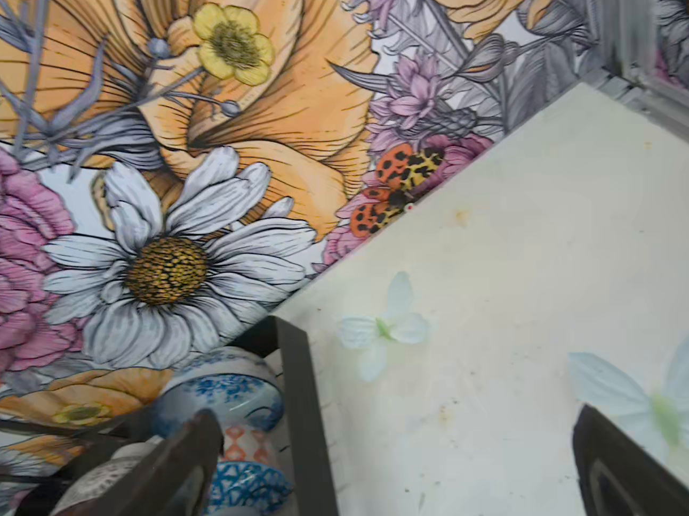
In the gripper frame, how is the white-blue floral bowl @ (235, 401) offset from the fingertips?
Left: 6.5 inches, down: 9.5 inches, forward: 7.9 inches.

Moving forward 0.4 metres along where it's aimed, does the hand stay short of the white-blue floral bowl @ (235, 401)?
No.

